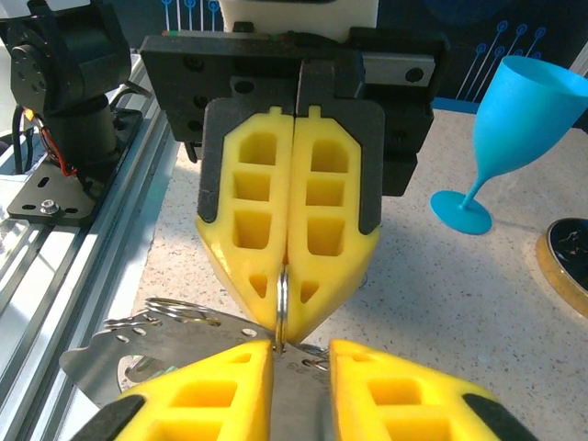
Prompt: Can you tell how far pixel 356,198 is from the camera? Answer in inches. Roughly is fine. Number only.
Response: 4

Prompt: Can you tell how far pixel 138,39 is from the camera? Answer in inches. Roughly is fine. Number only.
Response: 23

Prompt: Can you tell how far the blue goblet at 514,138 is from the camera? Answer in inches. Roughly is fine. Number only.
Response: 13

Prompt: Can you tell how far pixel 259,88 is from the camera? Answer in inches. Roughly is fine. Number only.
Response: 4

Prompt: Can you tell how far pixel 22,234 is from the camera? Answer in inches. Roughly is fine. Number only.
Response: 12

